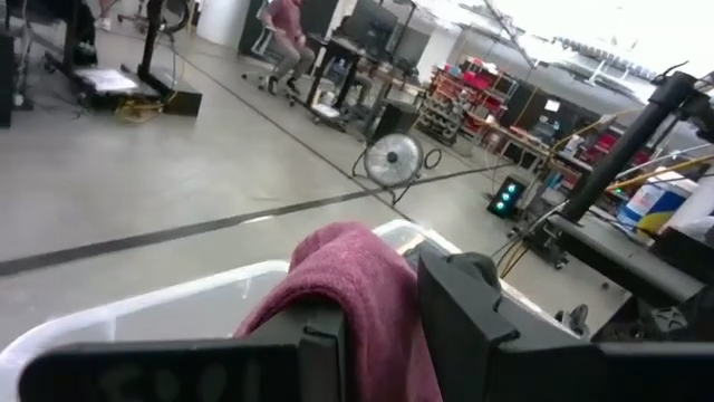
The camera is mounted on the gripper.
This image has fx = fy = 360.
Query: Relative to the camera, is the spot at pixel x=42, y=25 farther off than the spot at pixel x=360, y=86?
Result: no
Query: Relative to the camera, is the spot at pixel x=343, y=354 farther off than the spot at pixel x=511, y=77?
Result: no
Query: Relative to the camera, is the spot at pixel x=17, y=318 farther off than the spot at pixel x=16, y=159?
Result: no
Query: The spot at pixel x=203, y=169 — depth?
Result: roughly 2.48 metres
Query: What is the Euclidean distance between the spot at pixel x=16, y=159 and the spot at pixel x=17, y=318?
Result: roughly 1.07 metres
